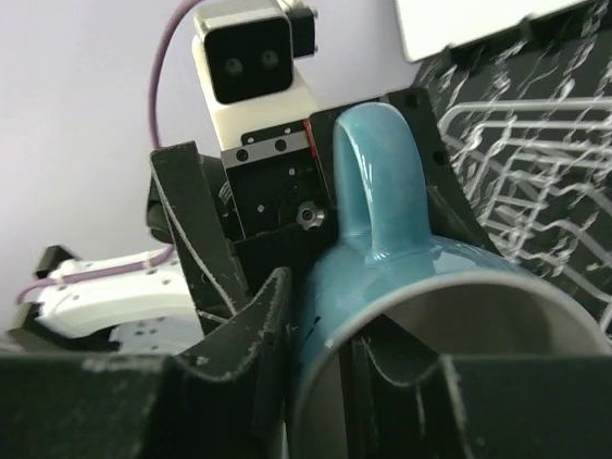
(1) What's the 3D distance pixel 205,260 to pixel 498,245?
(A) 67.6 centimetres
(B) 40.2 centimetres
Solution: B
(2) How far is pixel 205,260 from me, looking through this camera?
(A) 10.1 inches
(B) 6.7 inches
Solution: B
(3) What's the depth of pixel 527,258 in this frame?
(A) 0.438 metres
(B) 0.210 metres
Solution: A
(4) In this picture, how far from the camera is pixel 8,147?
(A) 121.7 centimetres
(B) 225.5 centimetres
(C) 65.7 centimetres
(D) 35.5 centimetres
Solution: C
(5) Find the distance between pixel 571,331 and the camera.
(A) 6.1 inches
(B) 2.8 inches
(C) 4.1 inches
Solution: C
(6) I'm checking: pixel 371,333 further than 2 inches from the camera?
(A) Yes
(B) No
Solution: A
